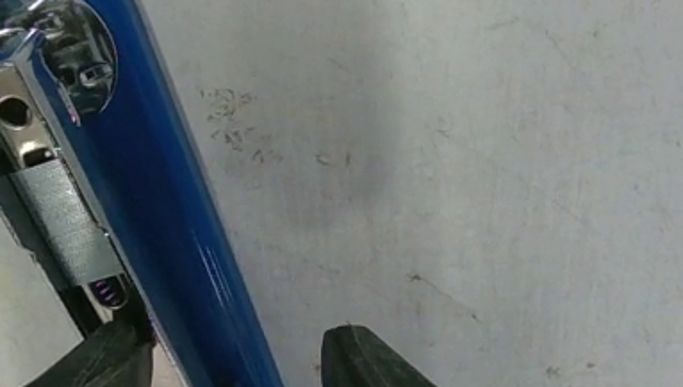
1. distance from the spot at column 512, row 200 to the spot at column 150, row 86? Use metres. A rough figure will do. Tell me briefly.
I get 0.08 meters.
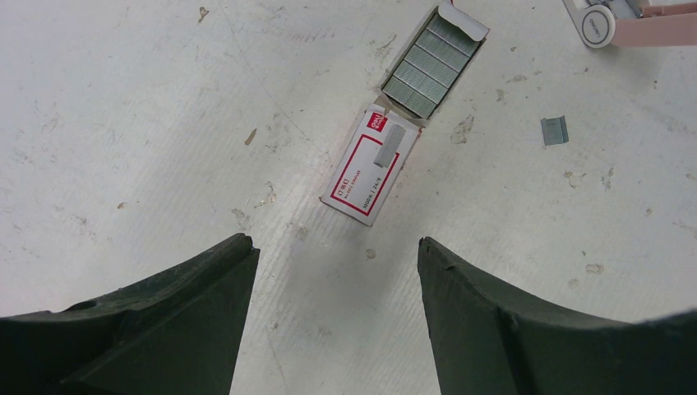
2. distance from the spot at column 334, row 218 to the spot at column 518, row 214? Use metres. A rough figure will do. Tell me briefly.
I get 0.12 meters.
